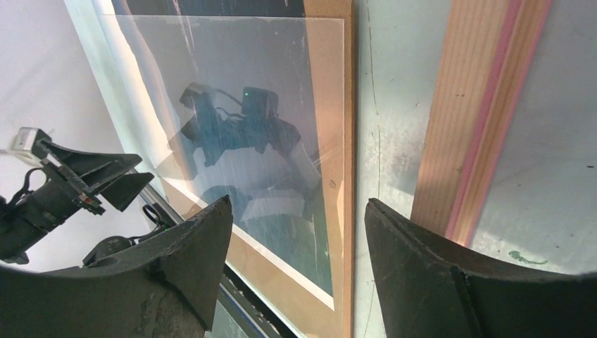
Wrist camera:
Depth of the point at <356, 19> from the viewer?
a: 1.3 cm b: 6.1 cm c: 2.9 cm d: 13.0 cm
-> d
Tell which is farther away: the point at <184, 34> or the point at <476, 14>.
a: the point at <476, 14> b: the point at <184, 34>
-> b
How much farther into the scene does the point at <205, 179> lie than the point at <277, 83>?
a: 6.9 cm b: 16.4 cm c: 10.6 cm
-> b
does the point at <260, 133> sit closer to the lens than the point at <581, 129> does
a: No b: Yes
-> a
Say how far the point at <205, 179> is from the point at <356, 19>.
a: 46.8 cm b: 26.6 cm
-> b
